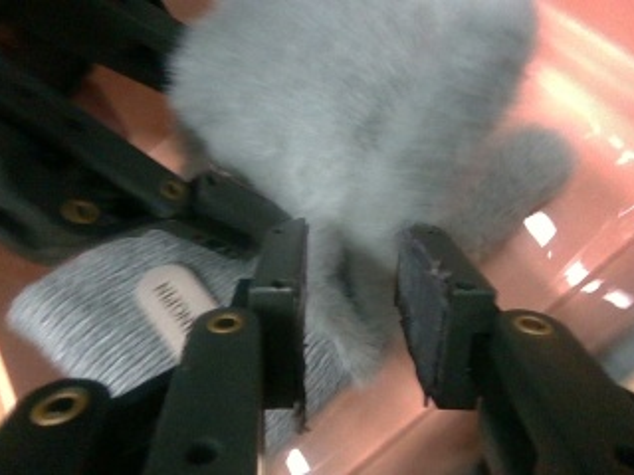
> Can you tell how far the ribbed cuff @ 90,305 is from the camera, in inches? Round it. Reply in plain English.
The ribbed cuff @ 90,305 lies at roughly 5 in from the camera.
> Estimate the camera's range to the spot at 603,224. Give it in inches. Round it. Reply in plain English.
In this image, the depth of the spot at 603,224 is roughly 6 in.
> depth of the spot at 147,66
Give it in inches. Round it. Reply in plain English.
Measured from the camera, the spot at 147,66 is 5 in away.
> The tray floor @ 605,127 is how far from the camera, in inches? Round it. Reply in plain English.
The camera depth at the tray floor @ 605,127 is 7 in.
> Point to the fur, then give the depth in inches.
357,109, 5 in
